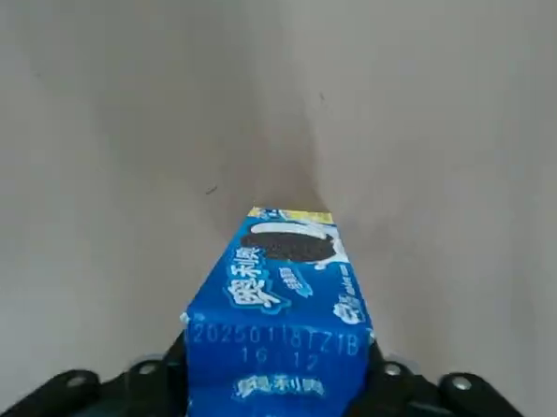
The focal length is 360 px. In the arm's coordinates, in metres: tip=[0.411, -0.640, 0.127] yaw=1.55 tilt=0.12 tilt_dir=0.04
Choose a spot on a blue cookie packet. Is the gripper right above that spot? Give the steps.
Blue cookie packet: at (282, 304)
Spot straight below the gripper: (282, 332)
Offset right in the picture ≈ 0.002 m
Offset up in the picture ≈ 0.029 m
Picture right, in the arm's axes = (cos(yaw), sin(yaw)) = (cos(1.55), sin(1.55)) = (0.021, 1.000)
Picture up, in the arm's axes = (-sin(yaw), cos(yaw)) = (-1.000, 0.021)
Move = offset right * picture right + offset up * picture up = 0.002 * (0.021, 1.000) + 0.029 * (-1.000, 0.021) = (-0.029, 0.003) m
Goal = tip + move = (0.411, -0.640) + (-0.029, 0.003) = (0.382, -0.637) m
Distance to move = sqrt((-0.029)^2 + 0.003^2) = 0.029 m
Lined up (within 0.02 m)? 0.029 >= 0.02, so no
